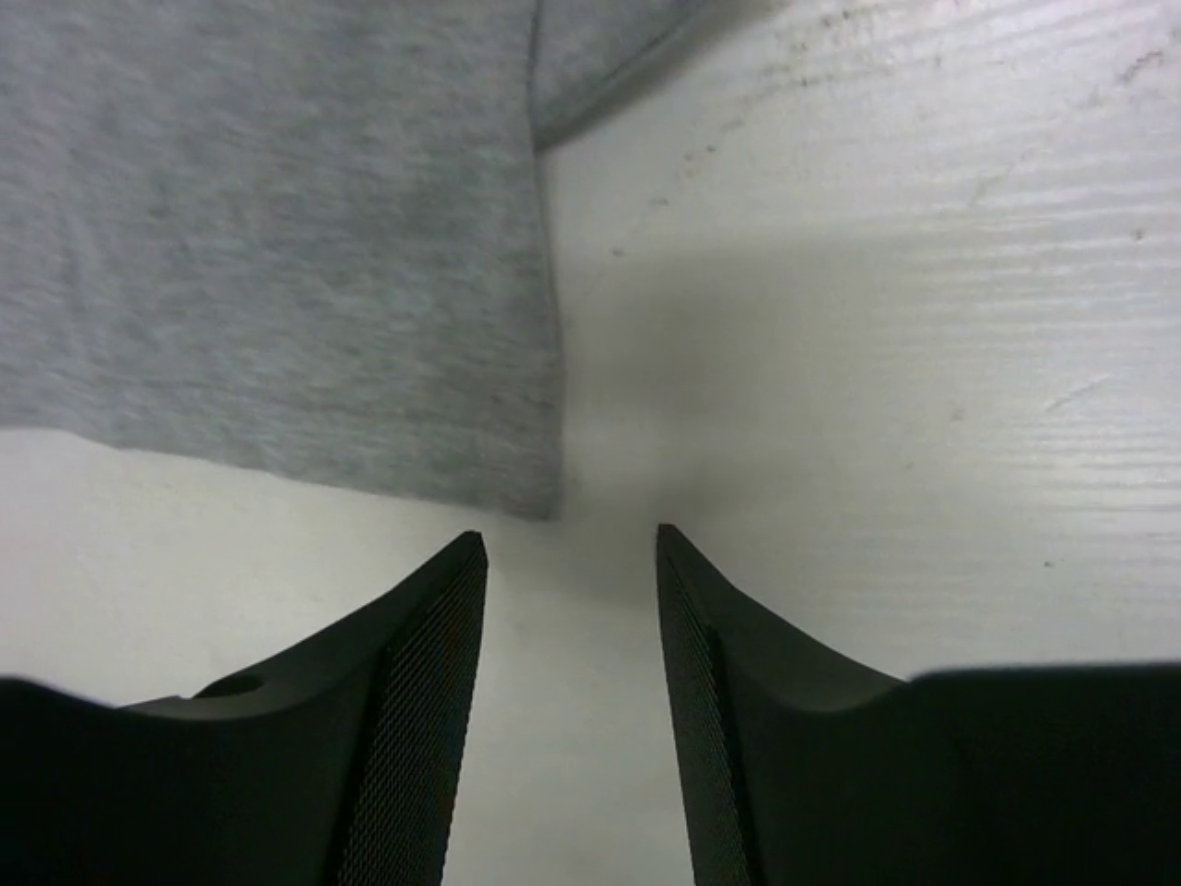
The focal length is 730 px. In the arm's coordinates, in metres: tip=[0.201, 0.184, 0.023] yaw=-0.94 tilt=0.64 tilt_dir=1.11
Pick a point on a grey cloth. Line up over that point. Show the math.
Grey cloth: pixel (272, 239)
Where the gripper would land: (582, 528)
Gap right in the picture ≈ -0.067 m
Gap up in the picture ≈ 0.061 m
Picture right, in the arm's axes = (cos(yaw), sin(yaw)) = (cos(-0.94), sin(-0.94)) = (0.590, -0.808)
Picture up, in the arm's axes = (-sin(yaw), cos(yaw)) = (0.808, 0.590)
Move = gap right × picture right + gap up × picture up = -0.067 × (0.590, -0.808) + 0.061 × (0.808, 0.590) = (0.010, 0.090) m
New position = tip + move = (0.201, 0.184) + (0.010, 0.090) = (0.211, 0.274) m
Length of the move = √(0.010² + 0.090²) = 0.091 m
Lined up already (within 0.02 m)? 0.091 ≥ 0.02, so no
